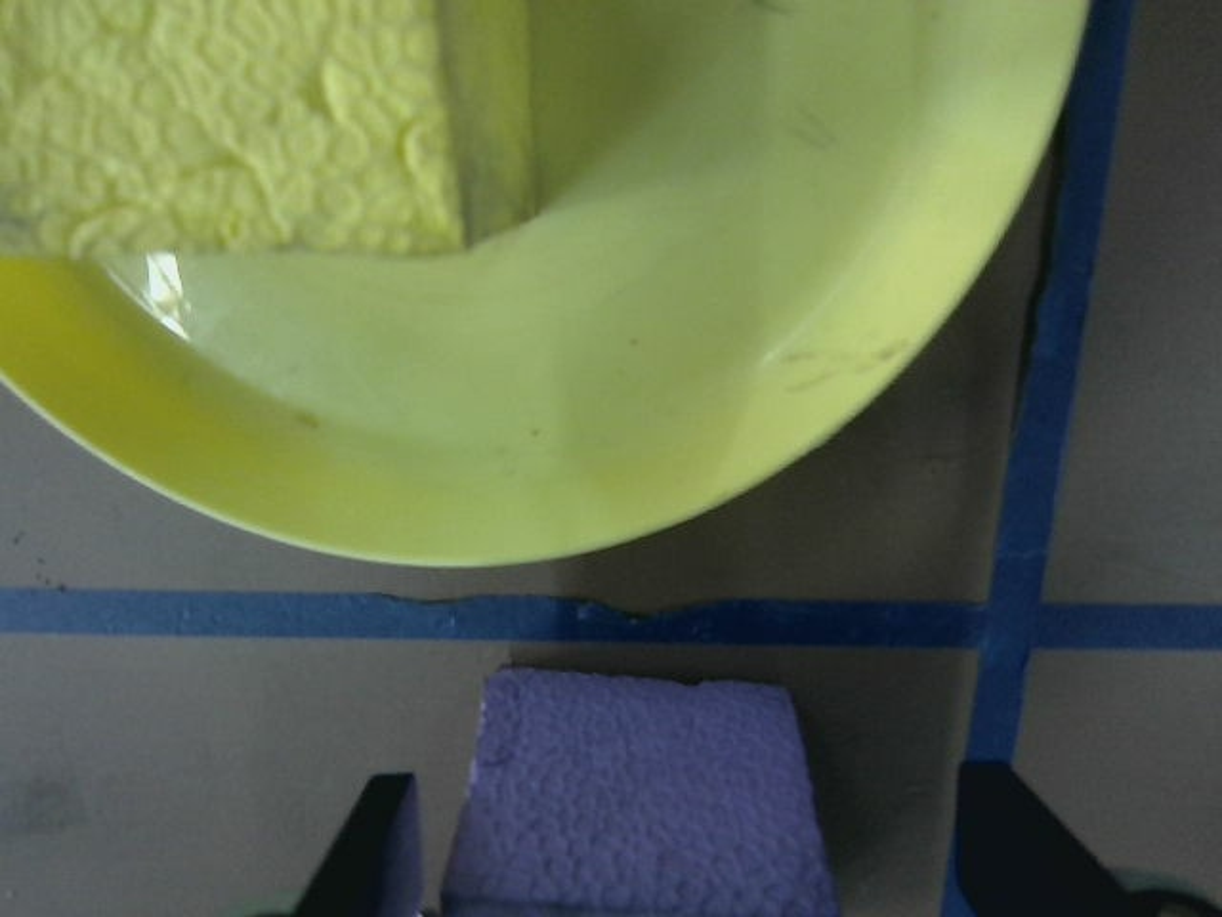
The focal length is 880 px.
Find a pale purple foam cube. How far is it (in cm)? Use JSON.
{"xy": [640, 793], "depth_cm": 14.3}
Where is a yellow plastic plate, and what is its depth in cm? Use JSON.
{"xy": [632, 384], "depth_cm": 15.1}
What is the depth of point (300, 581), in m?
0.170
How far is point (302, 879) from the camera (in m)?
0.192
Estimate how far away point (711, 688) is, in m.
0.169
